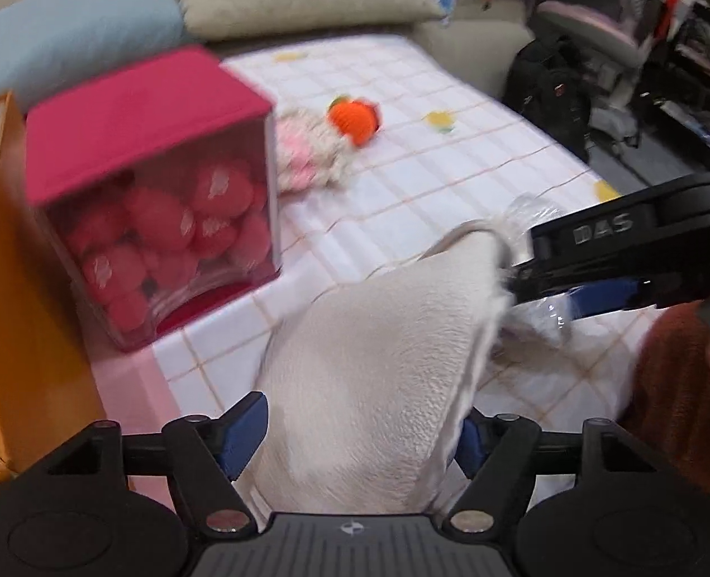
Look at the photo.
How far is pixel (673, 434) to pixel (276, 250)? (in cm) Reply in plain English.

About 26.3 cm, straight-line.

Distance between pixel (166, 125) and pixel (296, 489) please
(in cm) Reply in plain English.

About 16.0 cm.

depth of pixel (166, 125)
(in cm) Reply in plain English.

About 16.0 cm.

